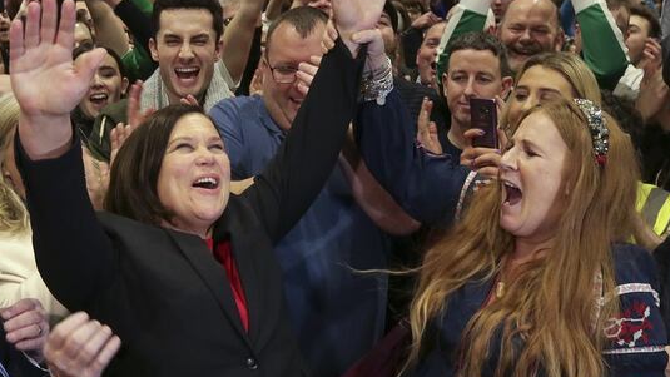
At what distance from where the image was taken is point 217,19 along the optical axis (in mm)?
3694

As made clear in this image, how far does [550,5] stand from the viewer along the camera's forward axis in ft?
13.4

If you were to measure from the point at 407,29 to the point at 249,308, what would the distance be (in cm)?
582

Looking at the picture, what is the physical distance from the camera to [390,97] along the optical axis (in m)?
2.49

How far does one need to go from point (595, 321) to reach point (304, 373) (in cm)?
72

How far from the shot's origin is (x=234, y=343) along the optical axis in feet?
6.92

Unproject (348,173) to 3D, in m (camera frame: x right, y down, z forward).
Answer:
(0.04, -0.04, 2.66)

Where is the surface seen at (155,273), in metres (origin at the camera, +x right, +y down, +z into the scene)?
(-0.38, 0.18, 2.07)

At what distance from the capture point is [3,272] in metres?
2.55

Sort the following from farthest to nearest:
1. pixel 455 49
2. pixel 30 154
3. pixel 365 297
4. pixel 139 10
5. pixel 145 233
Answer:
pixel 139 10
pixel 455 49
pixel 365 297
pixel 145 233
pixel 30 154

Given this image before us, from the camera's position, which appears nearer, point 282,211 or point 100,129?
point 282,211

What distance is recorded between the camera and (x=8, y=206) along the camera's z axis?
2665mm

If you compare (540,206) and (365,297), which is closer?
(540,206)

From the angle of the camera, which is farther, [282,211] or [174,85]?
[174,85]

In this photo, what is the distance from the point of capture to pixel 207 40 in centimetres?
357

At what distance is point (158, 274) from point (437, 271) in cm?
67

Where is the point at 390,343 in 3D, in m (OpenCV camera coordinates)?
(0.14, 0.39, 2.38)

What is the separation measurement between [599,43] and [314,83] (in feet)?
6.36

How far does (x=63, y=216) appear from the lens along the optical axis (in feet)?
5.99

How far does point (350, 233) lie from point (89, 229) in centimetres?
95

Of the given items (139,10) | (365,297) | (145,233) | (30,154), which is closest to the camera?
(30,154)

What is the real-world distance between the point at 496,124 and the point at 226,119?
820 millimetres

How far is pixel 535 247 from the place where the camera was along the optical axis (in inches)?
88.3
